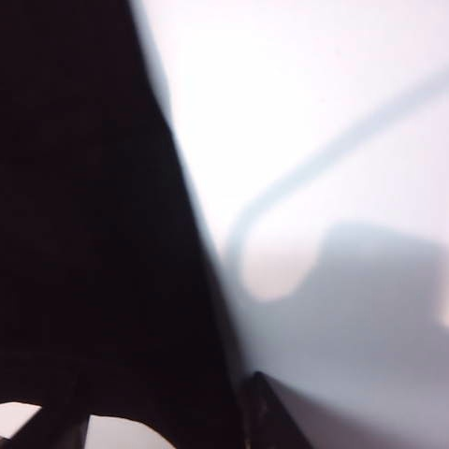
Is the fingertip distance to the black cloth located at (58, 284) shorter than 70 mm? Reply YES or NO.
YES
